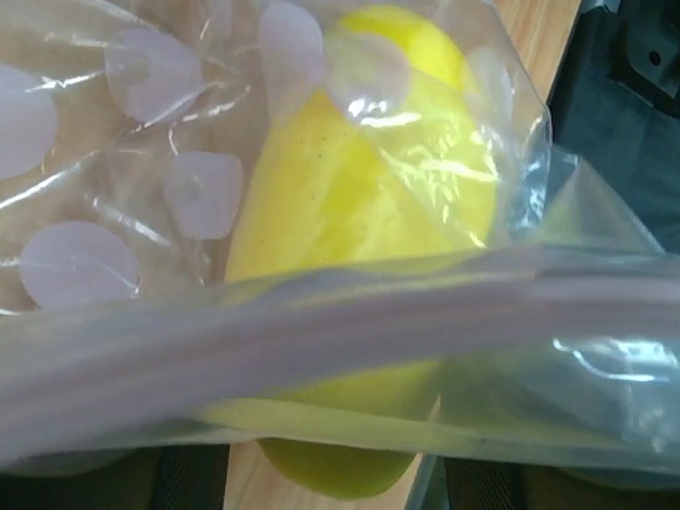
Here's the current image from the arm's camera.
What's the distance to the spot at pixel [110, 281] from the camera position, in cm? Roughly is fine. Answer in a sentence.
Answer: The range from the camera to the spot at pixel [110, 281] is 15 cm.
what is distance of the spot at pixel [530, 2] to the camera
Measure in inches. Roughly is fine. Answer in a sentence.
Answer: The spot at pixel [530, 2] has a depth from the camera of 9 in.
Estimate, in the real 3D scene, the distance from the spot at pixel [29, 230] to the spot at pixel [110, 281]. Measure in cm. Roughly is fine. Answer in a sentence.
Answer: As the crow flies, the spot at pixel [29, 230] to the spot at pixel [110, 281] is 2 cm.
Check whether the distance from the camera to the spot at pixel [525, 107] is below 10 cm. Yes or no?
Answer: no
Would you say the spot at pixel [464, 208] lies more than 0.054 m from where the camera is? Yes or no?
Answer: yes
